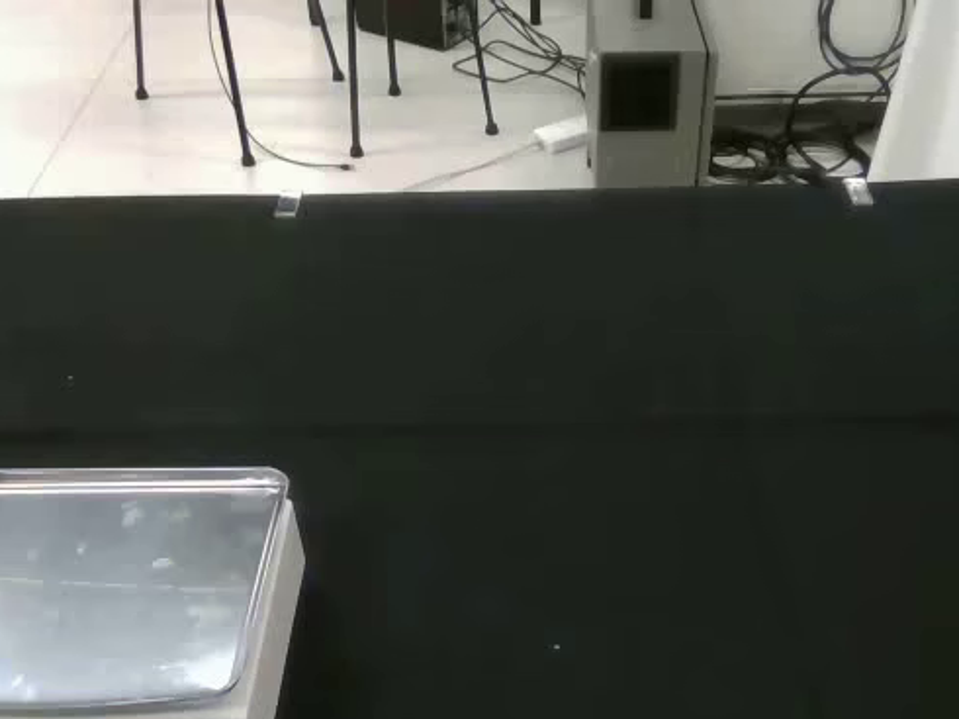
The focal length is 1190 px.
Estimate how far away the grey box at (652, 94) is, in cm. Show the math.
Real size: about 22.6 cm
Edges: (588, 94), (713, 94)
Apparent size = 713 - 588 = 125 px
Depth = focal length * real size / apparent size = 1190 * 22.6 / 125 = 215.2 cm
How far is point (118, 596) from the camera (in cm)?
58.1
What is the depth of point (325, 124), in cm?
268.0
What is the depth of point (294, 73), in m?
2.877
